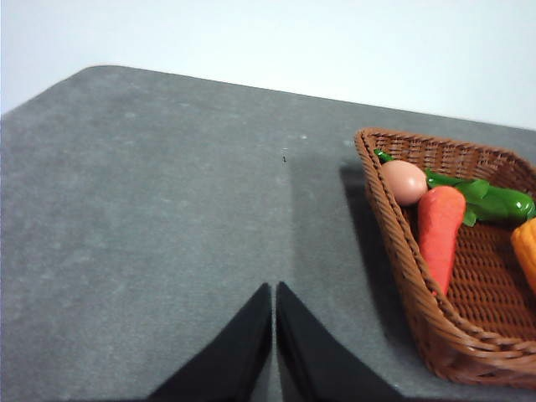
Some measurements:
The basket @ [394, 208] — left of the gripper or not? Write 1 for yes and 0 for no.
0
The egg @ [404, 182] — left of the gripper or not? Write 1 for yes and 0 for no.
0
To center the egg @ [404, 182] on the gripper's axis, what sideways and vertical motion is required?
12.7 cm to the right, 4.3 cm down
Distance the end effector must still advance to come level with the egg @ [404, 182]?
25.3 cm
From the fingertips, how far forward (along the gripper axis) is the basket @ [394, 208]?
16.3 cm
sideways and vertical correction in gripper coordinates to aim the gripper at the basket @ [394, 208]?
8.9 cm to the right, 3.5 cm down
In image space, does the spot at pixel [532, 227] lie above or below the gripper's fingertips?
above
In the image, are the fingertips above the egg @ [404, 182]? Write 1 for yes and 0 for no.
0
